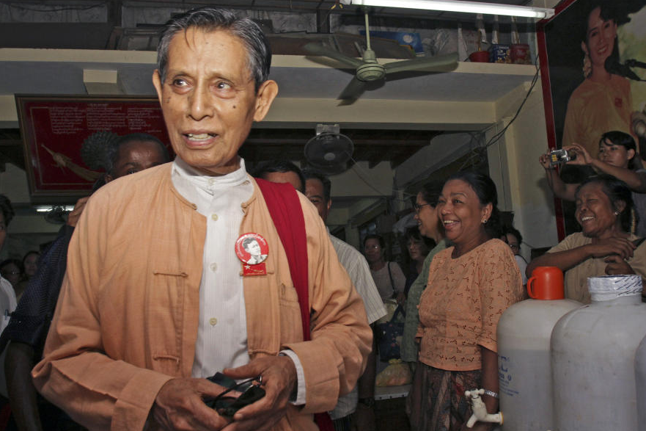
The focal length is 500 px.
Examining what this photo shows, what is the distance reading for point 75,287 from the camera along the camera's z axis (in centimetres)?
97

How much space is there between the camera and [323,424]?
1106 millimetres

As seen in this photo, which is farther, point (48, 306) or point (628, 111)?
point (628, 111)

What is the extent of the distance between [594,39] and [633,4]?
0.46 metres

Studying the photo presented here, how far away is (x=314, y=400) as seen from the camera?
3.12 feet

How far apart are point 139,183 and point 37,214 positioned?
499 inches

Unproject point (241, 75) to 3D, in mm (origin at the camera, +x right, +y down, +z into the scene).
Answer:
(-175, -299, 1087)

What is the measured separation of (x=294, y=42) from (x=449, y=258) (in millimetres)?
3390

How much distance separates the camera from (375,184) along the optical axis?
9.97 metres

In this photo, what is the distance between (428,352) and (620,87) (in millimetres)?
3112

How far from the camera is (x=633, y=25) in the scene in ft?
12.7

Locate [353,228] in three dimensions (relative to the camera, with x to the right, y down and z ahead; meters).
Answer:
(0.85, 0.37, 13.90)

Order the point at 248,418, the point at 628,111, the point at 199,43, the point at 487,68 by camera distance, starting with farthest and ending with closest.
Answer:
the point at 487,68
the point at 628,111
the point at 199,43
the point at 248,418

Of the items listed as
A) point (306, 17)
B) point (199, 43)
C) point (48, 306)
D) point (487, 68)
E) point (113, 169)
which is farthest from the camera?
point (306, 17)

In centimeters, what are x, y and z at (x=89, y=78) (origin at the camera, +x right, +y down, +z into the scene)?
(-216, -127, 469)

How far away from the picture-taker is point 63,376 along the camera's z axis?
0.91 m

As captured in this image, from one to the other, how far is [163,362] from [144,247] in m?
0.23

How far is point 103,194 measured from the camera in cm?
104

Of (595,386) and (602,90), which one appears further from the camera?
(602,90)

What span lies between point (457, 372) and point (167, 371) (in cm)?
142

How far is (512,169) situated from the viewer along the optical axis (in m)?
5.77

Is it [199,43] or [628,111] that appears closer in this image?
[199,43]

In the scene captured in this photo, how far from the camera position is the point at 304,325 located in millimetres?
1076
